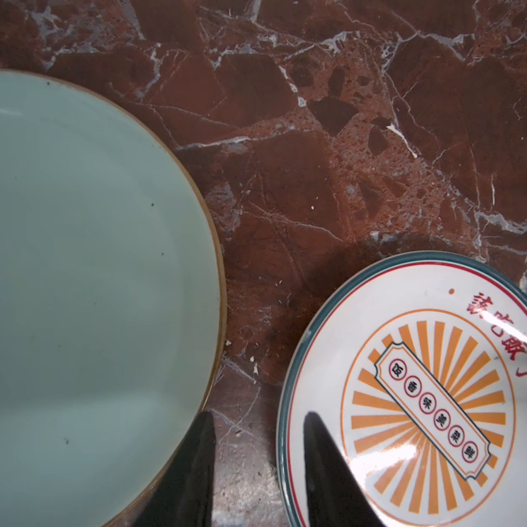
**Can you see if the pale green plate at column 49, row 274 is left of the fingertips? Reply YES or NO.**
YES.

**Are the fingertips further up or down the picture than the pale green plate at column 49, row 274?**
Down.

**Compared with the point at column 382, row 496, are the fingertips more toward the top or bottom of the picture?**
Top.

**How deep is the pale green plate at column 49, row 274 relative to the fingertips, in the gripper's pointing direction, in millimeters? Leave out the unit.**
61

